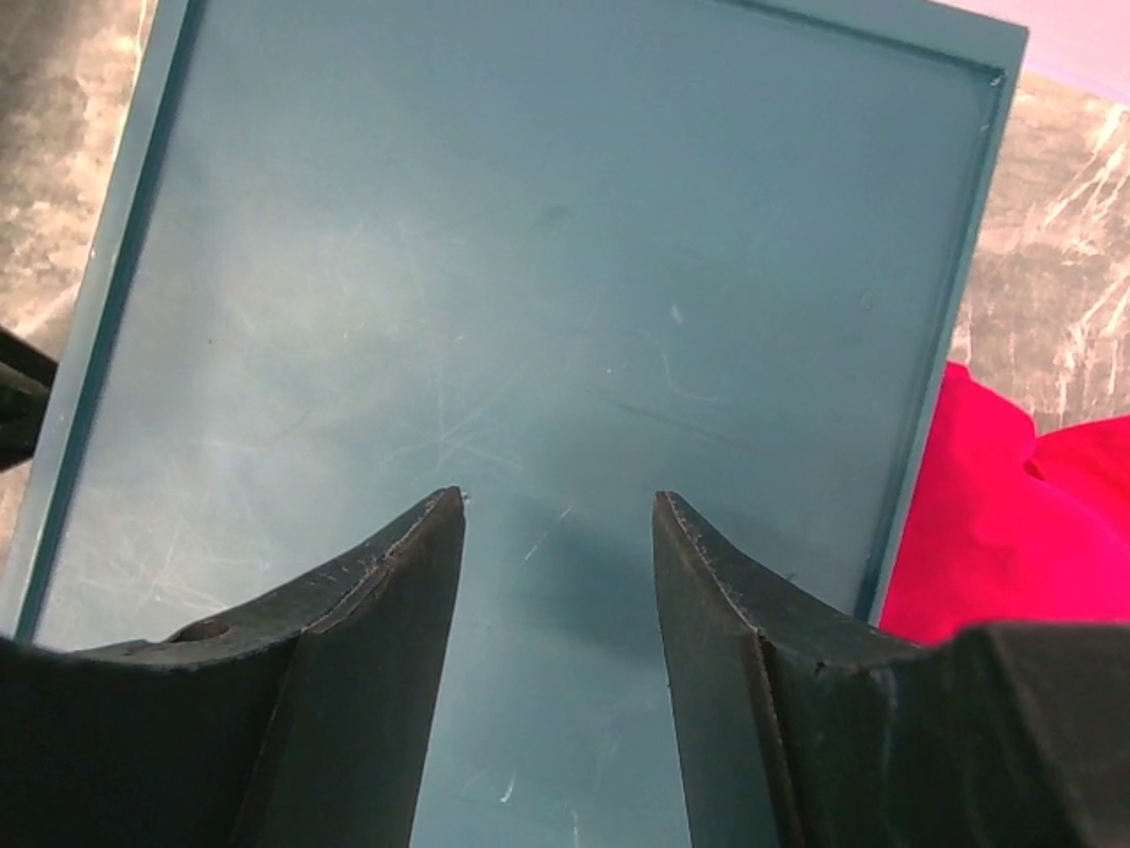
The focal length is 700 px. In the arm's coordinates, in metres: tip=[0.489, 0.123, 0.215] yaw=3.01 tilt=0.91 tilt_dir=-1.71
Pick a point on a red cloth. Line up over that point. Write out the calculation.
Red cloth: at (1017, 525)
Where the gripper would land: (559, 494)
Offset right in the image ≈ 0.183 m
Offset up in the image ≈ -0.019 m
Image right, in the arm's axes = (cos(yaw), sin(yaw)) = (cos(3.01), sin(3.01)) = (-0.991, 0.131)
Image up, in the arm's axes = (-sin(yaw), cos(yaw)) = (-0.131, -0.991)
Move = offset right × image right + offset up × image up = 0.183 × (-0.991, 0.131) + (-0.019) × (-0.131, -0.991) = (-0.179, 0.043) m
New position = tip + move = (0.489, 0.123) + (-0.179, 0.043) = (0.310, 0.166) m
Length of the move = √((-0.179)² + 0.043²) = 0.184 m
Lined up before the move (within 0.02 m)? 0.184 ≥ 0.02, so no
